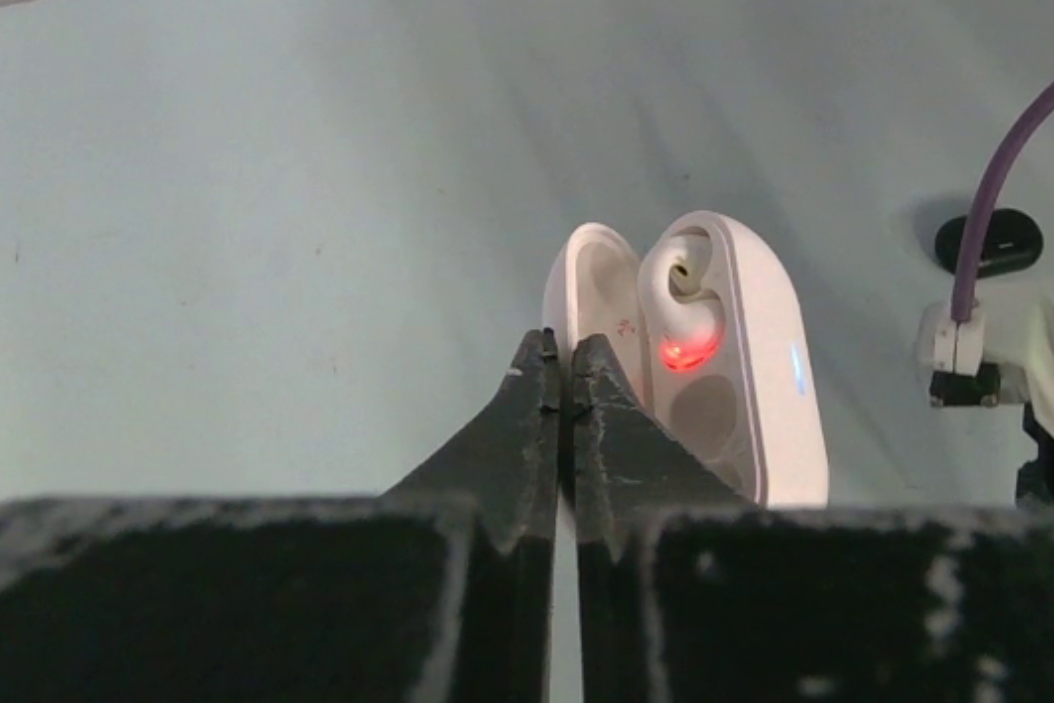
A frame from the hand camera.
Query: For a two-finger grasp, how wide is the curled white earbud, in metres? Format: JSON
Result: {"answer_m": 0.011}
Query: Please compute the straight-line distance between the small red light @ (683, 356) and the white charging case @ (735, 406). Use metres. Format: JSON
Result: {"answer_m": 0.013}
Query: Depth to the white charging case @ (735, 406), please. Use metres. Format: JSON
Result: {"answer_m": 0.127}
